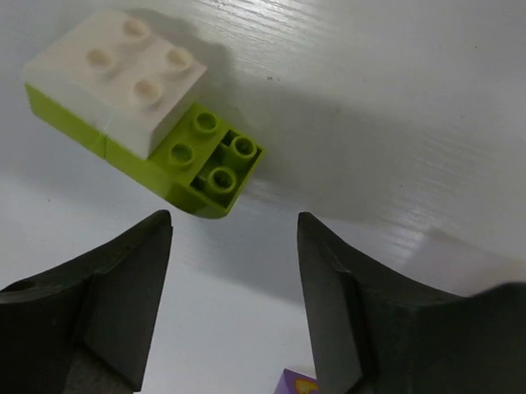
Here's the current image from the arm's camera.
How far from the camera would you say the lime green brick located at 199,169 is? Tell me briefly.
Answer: Depth: 12 cm.
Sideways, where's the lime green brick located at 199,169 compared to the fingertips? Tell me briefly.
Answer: 1 cm to the left.
